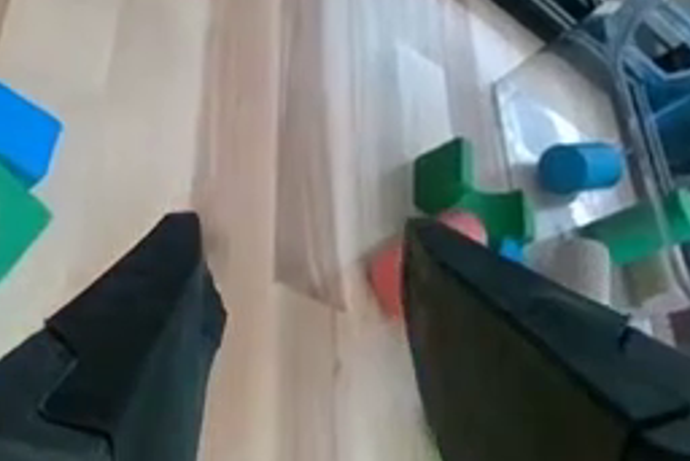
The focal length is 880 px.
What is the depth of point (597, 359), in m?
0.07
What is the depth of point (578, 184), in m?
0.52
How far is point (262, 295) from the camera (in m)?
0.33
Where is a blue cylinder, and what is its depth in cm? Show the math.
Position in the image: (578, 165)
Edge pixels: (537, 168), (621, 168)
Size in pixels = 621 − 537 = 84 px
True size ≈ 5.3 cm
Depth = focal length × true size ÷ size in pixels = 880 × 5.3 ÷ 84 = 55.5 cm
